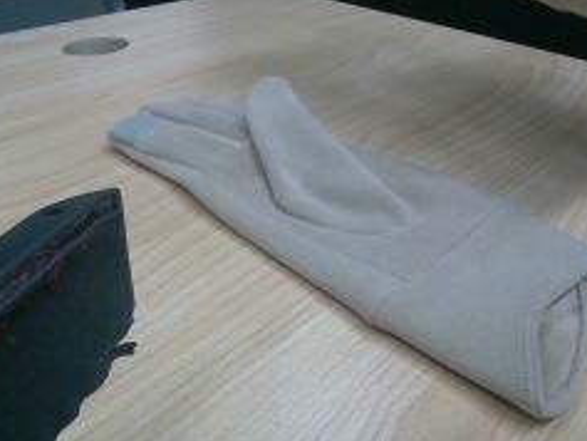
closer one (the spot at (303, 78), the spot at (189, 253))	The spot at (189, 253).
point-to-point distance the spot at (11, 132)–the spot at (189, 253)	0.160 m.
farther item, the spot at (343, 127) vs the spot at (367, 328)	The spot at (343, 127).
the spot at (288, 273) depth from viewpoint	0.203 m.
depth to the spot at (11, 132)	0.308 m.
the spot at (271, 48) distance to camera	0.429 m.
Euclidean the spot at (343, 127)–the spot at (303, 78)	0.083 m.
